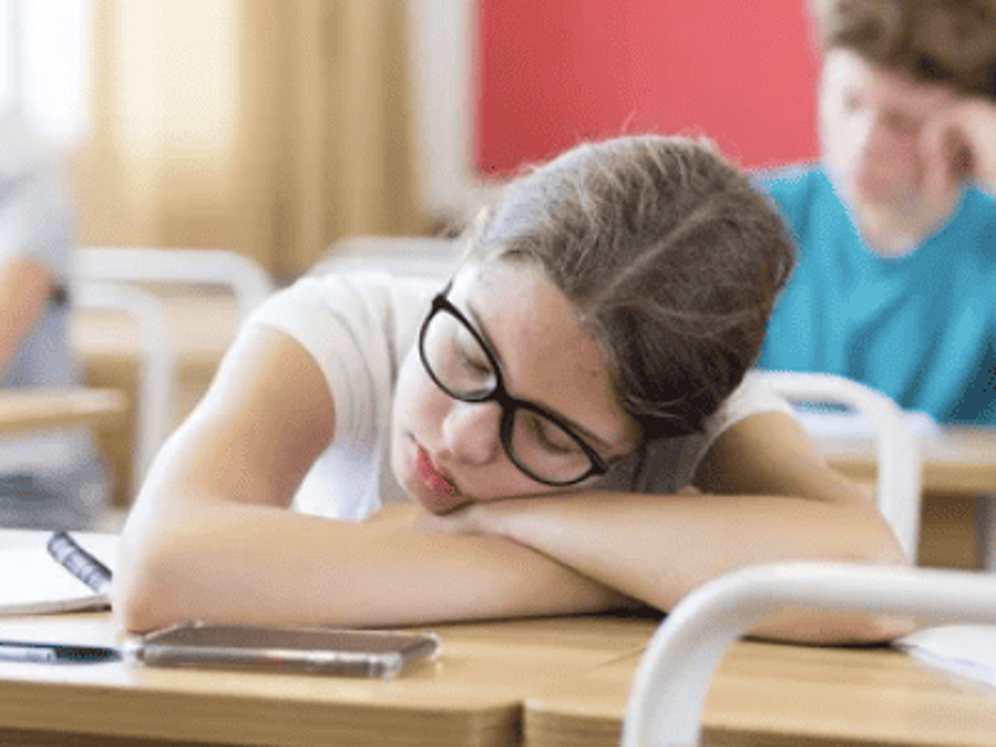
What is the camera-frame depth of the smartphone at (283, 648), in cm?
239.6
